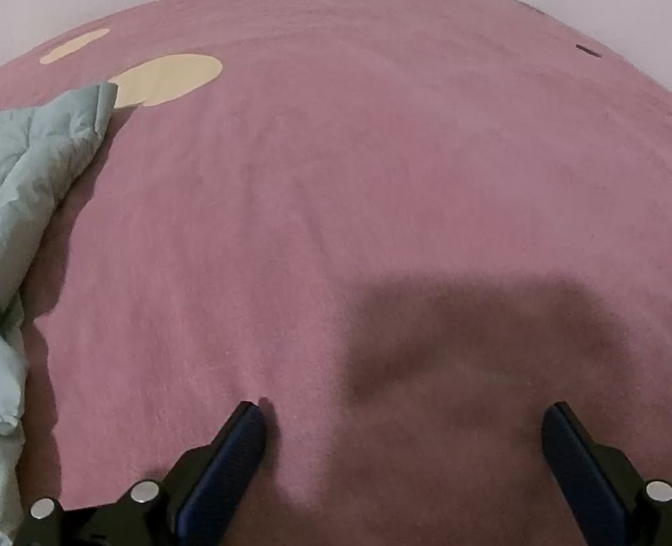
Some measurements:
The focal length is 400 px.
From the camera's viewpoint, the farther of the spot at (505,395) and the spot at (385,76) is the spot at (385,76).
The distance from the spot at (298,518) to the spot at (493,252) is 4.6 inches.
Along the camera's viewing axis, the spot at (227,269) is 5.6 inches out.
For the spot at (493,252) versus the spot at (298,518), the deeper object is the spot at (493,252).
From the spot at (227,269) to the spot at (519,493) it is 4.7 inches.
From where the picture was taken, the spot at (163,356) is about 4.7 inches away.
